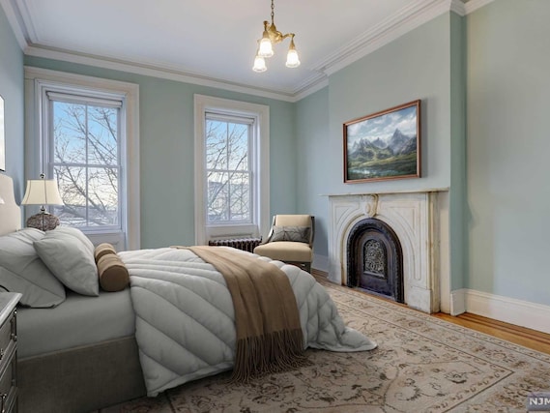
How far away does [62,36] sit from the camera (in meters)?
3.46

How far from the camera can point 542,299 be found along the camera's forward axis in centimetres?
263

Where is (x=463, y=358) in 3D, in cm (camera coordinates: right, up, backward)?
(125, -101, -213)

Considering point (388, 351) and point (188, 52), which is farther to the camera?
point (188, 52)

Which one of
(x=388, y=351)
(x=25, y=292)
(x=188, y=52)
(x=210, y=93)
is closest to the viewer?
(x=25, y=292)

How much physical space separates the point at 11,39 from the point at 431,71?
165 inches

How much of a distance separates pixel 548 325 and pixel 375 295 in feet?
4.87

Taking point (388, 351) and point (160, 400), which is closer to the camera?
point (160, 400)

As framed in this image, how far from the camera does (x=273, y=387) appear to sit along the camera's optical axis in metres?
1.76

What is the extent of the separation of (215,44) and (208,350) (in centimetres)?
344

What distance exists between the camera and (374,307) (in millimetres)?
3185

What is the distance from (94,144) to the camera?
13.4 feet

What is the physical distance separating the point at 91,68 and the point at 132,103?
2.06 feet

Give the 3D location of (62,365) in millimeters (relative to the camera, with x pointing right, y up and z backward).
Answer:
(-1010, -752, -1437)

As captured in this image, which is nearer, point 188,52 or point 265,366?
point 265,366

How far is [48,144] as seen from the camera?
376 centimetres

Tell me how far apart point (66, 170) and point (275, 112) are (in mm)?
3230

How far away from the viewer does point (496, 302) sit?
2903mm

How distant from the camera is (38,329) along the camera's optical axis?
1.38 metres

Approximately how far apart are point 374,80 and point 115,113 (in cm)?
341

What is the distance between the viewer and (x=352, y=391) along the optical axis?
5.69 ft

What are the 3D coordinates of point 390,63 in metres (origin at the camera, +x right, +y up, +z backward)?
(1.30, 1.62, -3.58)

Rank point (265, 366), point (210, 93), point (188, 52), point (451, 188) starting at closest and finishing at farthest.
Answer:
point (265, 366), point (451, 188), point (188, 52), point (210, 93)
